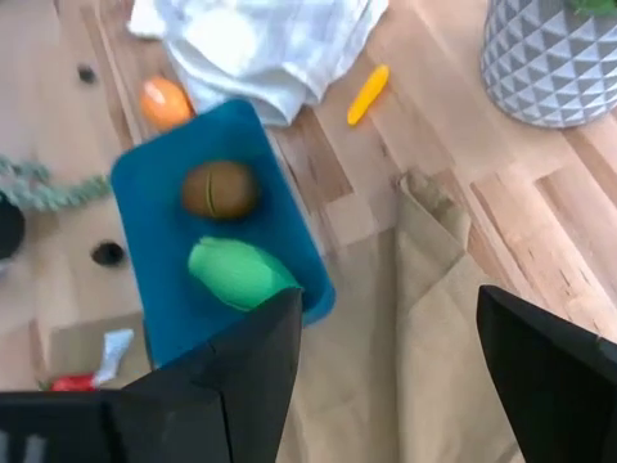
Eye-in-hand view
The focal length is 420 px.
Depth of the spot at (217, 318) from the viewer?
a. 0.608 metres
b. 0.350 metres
b
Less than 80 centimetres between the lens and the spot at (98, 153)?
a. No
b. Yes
b
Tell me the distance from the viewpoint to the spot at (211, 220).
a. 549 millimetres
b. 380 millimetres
b
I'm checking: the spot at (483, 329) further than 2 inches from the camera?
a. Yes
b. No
a
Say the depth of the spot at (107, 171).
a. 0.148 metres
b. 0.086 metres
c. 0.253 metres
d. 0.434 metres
d
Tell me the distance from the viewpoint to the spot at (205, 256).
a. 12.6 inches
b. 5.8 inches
a
